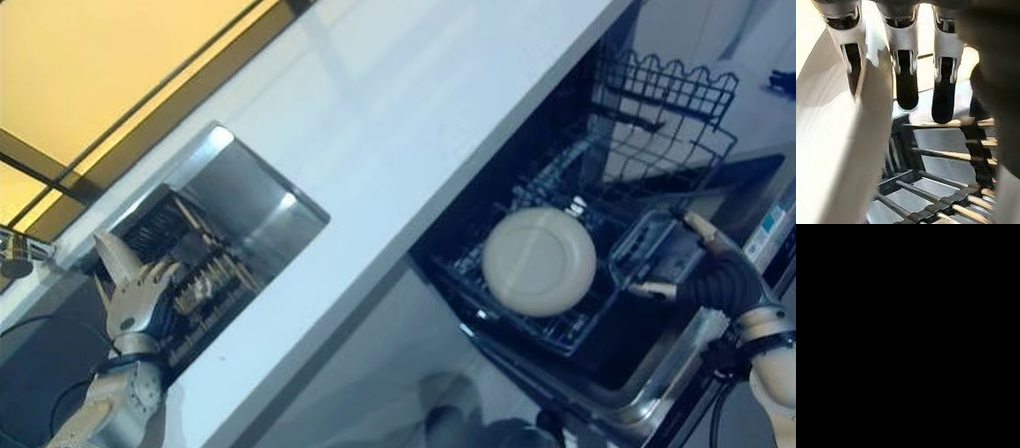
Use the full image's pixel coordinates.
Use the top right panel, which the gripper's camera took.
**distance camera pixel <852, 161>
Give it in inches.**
3.9 inches.

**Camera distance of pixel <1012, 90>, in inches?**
2.4 inches.

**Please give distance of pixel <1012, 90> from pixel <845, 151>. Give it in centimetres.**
6.1 centimetres.

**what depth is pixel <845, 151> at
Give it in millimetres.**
98 millimetres.

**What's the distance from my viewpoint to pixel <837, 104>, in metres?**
0.215 metres.

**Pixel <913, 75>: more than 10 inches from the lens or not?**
No.

